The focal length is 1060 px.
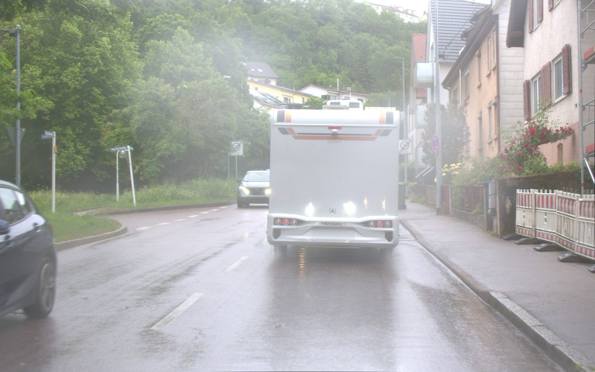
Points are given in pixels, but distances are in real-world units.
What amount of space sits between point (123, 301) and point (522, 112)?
30.1 meters

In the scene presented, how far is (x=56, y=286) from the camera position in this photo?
11193 millimetres

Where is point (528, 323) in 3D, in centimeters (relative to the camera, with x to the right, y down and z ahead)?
(224, 135, 1024)

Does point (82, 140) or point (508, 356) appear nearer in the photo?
point (508, 356)

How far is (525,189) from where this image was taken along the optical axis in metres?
23.8

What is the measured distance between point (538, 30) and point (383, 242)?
18832 millimetres

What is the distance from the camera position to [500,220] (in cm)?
2593

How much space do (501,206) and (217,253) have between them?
26.3 ft

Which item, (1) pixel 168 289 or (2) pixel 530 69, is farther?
(2) pixel 530 69

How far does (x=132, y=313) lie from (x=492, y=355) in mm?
4081

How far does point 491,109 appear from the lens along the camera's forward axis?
4589 cm

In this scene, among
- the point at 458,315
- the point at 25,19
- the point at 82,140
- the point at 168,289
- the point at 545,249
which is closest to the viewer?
the point at 458,315

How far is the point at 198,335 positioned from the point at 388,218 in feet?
26.0

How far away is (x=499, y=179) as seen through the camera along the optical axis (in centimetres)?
2872

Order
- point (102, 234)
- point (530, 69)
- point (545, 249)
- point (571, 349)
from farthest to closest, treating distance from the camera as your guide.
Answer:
1. point (530, 69)
2. point (102, 234)
3. point (545, 249)
4. point (571, 349)

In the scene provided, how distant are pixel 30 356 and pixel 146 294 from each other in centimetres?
449

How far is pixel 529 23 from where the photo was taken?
35.0 meters

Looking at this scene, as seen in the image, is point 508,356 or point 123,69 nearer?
point 508,356

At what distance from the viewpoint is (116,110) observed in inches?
2377

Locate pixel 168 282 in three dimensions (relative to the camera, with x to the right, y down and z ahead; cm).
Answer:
(-168, 133, 1412)

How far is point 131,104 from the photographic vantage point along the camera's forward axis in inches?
2405

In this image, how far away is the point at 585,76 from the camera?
27.2 m

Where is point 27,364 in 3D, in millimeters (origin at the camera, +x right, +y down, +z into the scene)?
(-2099, 1418, 8310)
